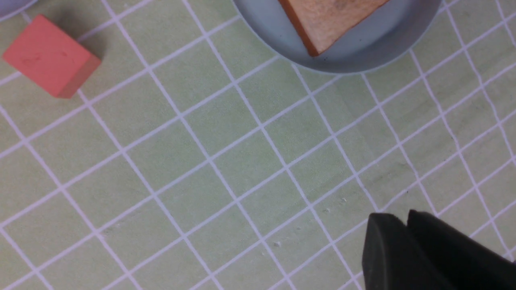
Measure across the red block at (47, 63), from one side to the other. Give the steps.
True size ~ 3.5 cm
Edge pixels: (33, 82), (69, 35)
Apparent size = sqrt((69 - 33)**2 + (82 - 35)**2) = 59 px
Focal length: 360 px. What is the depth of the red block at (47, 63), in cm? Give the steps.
Distance = focal length * true size / apparent size = 360 * 3.5 / 59 = 21.4 cm
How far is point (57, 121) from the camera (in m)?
0.253
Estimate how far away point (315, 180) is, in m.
0.302
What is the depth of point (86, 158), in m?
0.260
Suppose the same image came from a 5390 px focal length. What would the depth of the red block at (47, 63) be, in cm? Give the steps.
Distance = focal length * true size / apparent size = 5390 * 3.5 / 59 = 319.7 cm
